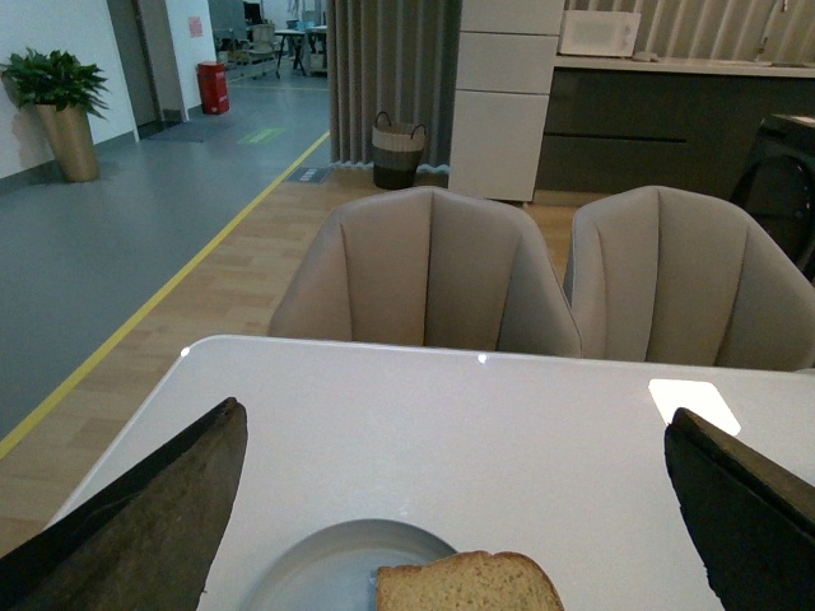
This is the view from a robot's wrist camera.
the bread @ (470,584) vert. offset from the gripper axis, wrist cam = 303 millimetres down
L/R of the bread @ (470,584) w.r.t. gripper = Right
the bread @ (470,584) depth = 386 millimetres
